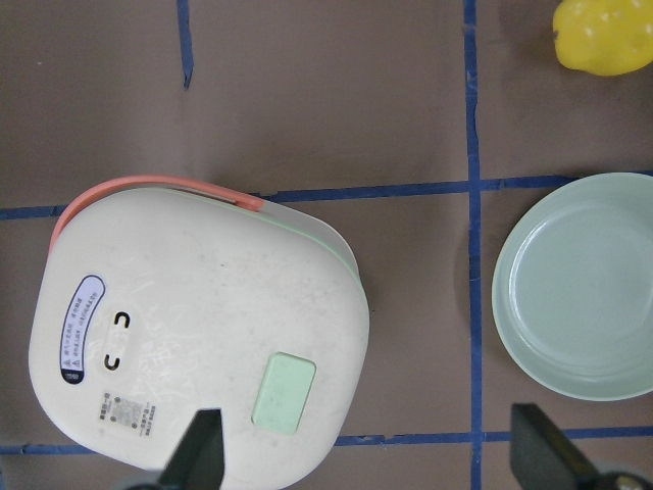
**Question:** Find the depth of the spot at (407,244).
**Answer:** 16.7in

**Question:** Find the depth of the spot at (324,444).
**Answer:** 10.5in

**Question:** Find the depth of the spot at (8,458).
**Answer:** 18.6in

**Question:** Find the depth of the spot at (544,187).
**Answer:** 16.2in

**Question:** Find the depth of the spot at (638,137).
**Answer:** 15.8in

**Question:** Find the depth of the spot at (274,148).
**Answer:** 16.4in

